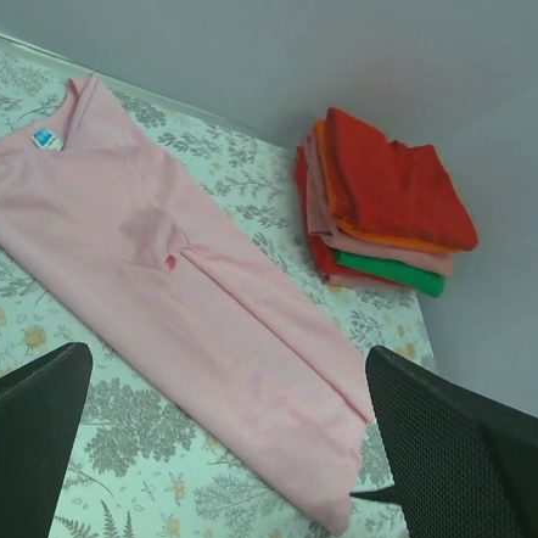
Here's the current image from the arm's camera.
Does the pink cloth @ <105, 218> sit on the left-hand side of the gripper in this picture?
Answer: yes
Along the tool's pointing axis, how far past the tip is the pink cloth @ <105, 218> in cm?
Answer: 30.7 cm
